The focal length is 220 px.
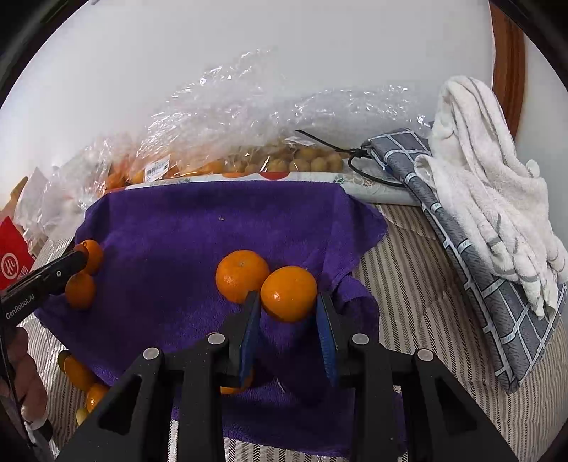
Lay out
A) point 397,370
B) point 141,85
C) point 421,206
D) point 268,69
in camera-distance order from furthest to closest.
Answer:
point 141,85 → point 268,69 → point 421,206 → point 397,370

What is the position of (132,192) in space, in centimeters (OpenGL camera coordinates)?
(-20.8, 6.7, -23.3)

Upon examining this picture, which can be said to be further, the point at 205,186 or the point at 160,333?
the point at 205,186

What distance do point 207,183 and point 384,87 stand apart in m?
0.25

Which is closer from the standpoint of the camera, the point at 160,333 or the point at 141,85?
the point at 160,333

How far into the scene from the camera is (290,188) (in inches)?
8.09

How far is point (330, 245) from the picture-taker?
0.16 m

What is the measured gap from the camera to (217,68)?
0.22 metres

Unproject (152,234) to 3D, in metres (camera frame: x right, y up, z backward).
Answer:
(-0.157, 0.009, -0.218)

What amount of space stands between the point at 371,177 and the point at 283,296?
0.584 ft

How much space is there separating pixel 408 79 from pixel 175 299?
37.0cm

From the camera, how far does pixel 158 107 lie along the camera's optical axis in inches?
11.02

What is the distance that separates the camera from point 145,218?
0.24m

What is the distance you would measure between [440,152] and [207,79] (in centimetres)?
32.1

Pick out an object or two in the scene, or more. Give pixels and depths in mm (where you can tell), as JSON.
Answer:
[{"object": "grey checked cloth", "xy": [451, 226], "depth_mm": 146}, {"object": "white towel", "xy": [490, 185]}, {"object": "orange", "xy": [288, 293], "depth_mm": 110}]

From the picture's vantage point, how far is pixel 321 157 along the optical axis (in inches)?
10.70

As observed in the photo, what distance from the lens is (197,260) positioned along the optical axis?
189 millimetres

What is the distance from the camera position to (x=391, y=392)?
1.94 inches
